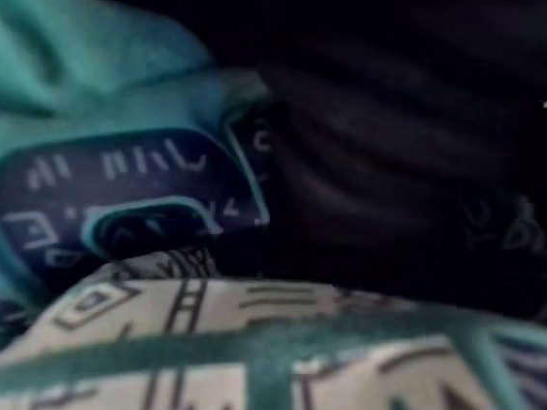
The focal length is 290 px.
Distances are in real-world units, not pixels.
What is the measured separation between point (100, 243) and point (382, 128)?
67mm

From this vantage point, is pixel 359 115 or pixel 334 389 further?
pixel 359 115

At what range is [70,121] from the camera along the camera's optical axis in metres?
0.065

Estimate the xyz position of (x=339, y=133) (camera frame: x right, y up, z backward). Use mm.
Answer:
(14, 15, -63)

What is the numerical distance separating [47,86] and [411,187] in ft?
0.269

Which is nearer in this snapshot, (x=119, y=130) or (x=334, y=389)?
(x=334, y=389)

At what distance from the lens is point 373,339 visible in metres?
0.036

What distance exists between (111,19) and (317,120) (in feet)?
0.160

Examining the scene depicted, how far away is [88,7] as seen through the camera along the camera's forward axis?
62 millimetres

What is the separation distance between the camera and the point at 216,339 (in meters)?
0.039

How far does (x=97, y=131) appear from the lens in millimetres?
65

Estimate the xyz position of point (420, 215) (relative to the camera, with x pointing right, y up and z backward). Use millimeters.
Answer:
(34, -2, -68)

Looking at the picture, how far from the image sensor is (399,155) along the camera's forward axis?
62mm

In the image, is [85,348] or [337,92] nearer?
[85,348]

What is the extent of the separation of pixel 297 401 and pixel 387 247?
0.150ft

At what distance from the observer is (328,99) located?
62 millimetres

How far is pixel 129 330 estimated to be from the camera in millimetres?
40

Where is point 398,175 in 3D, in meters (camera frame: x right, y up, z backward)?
(0.027, 0.006, -0.064)

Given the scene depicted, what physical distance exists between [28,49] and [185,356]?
0.069 metres

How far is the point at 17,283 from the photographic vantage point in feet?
0.211
